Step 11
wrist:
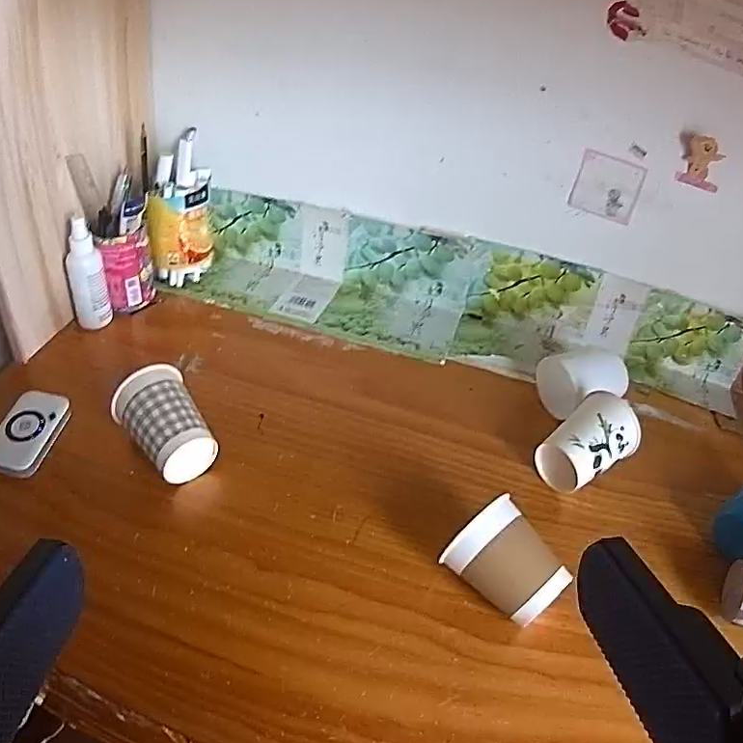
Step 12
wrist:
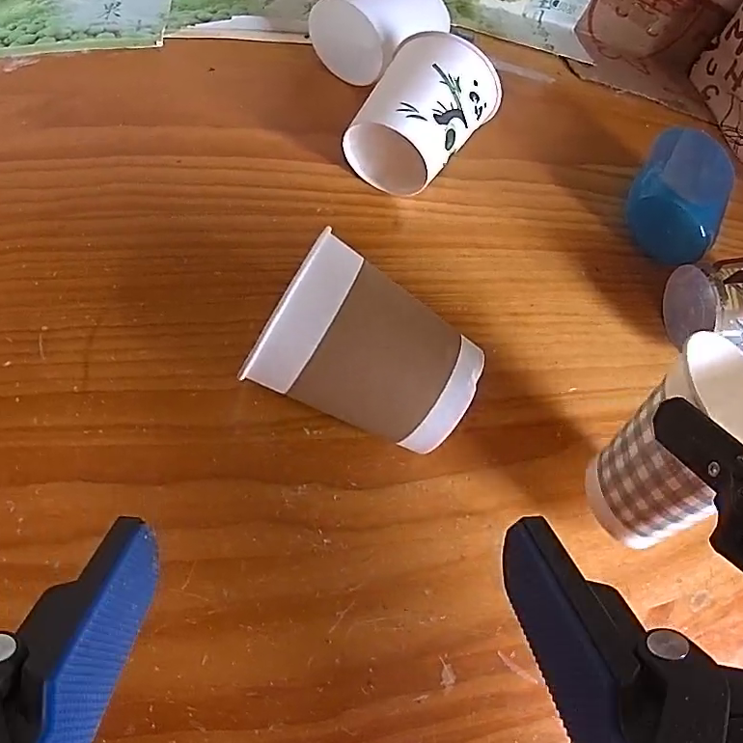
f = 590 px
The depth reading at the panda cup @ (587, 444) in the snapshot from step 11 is 48cm.
